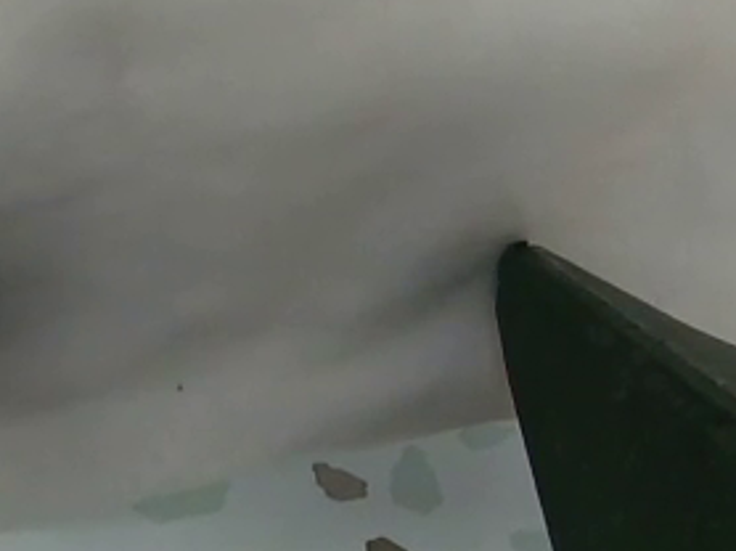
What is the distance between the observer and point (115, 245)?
0.485 ft

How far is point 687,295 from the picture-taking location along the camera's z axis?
0.164 metres

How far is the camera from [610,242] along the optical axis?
0.518 feet

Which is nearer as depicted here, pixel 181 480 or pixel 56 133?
pixel 56 133

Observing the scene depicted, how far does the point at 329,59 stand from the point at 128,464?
7.4 cm

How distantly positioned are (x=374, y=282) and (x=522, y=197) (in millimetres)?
24

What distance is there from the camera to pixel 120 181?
14.3 cm

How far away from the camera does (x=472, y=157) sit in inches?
5.84

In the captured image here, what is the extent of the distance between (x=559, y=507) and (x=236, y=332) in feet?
0.172

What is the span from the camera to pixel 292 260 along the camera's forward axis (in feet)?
0.502

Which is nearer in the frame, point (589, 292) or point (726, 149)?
point (589, 292)

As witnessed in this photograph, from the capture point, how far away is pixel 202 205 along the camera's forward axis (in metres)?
0.147

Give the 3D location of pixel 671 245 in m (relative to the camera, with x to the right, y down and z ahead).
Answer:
(0.043, -0.005, 0.160)

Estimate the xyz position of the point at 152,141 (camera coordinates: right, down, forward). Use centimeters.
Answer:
(-3.0, -1.8, 14.1)

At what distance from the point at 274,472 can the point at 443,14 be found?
0.078 meters

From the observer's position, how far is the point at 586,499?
0.408ft

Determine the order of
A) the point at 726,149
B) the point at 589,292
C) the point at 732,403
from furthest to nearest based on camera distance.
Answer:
the point at 726,149
the point at 589,292
the point at 732,403

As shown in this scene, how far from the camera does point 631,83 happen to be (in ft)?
0.479

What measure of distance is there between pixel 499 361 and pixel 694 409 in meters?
0.069

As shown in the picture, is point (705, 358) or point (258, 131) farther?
point (258, 131)

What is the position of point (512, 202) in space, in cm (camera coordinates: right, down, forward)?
(2.0, -1.1, 15.3)

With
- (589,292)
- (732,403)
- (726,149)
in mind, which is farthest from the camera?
(726,149)

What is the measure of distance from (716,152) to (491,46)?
0.037m
